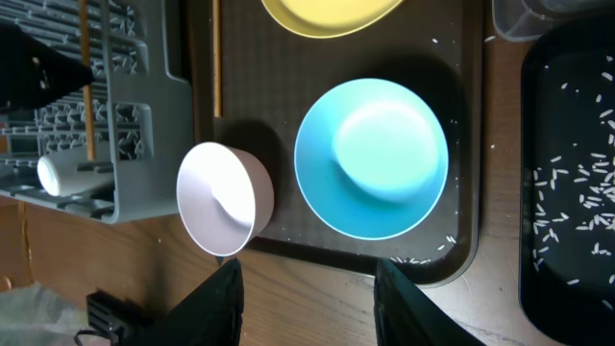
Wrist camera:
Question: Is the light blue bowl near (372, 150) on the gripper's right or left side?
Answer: right

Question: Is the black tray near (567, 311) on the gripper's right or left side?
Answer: right

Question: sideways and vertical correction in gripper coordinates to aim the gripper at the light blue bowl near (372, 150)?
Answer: right 57 mm / down 24 mm

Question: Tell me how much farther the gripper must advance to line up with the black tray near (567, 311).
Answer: 80 mm

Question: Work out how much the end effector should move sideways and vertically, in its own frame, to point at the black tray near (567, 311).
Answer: right 177 mm / down 101 mm

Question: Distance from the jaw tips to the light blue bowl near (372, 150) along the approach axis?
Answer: 180 mm

